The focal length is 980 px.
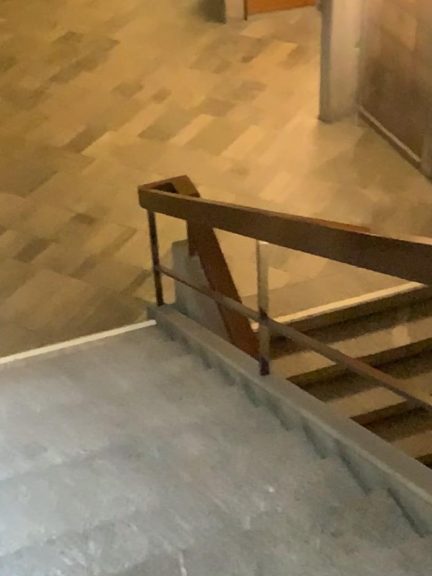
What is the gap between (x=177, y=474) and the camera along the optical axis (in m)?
3.71

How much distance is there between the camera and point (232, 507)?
10.9 ft

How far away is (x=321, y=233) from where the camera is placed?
2998 millimetres

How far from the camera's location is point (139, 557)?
3058 mm

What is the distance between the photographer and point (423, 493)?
9.67ft

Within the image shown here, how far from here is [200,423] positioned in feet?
13.8

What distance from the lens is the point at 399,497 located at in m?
3.12

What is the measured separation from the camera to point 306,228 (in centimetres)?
307
